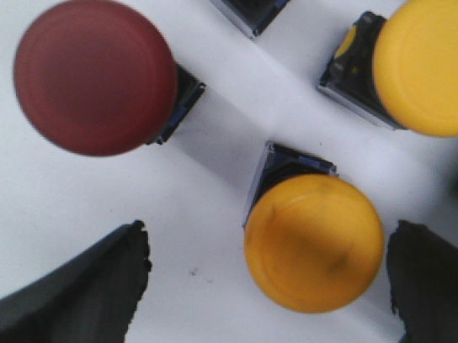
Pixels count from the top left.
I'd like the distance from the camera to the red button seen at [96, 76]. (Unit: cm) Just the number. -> 10.0
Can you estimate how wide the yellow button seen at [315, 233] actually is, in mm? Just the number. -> 38
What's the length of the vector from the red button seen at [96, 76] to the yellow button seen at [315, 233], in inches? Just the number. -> 2.7
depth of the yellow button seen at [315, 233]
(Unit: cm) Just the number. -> 11.2
